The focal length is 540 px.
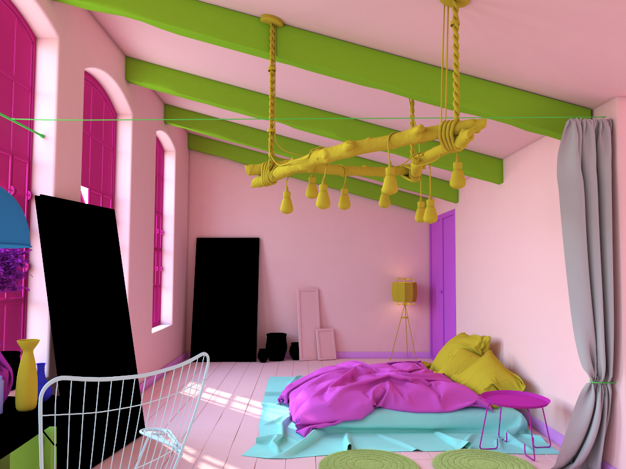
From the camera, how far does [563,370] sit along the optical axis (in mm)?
4930

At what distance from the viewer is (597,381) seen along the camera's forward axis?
416 cm

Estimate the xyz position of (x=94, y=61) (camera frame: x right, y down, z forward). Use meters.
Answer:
(-2.20, -1.81, 5.45)

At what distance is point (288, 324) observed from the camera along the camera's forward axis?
995 centimetres

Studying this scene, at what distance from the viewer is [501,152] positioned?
6222mm

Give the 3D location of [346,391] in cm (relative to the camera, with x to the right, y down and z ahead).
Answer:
(34, 153, 548)

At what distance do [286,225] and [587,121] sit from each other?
6.46 m

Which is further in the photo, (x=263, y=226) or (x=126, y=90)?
(x=263, y=226)

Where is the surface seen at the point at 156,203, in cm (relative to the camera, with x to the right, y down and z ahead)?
(-250, -60, 867)

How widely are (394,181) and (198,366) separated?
258 inches

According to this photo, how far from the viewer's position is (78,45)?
5.06 m

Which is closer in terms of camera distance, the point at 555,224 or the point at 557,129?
the point at 557,129

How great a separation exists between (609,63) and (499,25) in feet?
2.69

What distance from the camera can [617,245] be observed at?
162 inches

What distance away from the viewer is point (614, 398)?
13.6ft

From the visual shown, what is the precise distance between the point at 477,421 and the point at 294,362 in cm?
453

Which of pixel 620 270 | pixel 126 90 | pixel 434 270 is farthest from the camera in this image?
pixel 434 270

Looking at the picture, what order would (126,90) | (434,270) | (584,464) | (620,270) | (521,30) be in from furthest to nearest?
(434,270)
(126,90)
(584,464)
(620,270)
(521,30)

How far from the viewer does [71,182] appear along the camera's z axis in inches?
194

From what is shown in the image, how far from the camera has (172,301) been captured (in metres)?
8.90

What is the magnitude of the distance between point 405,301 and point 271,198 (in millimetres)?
3071

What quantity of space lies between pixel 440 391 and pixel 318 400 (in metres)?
1.28

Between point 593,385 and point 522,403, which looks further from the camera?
point 522,403
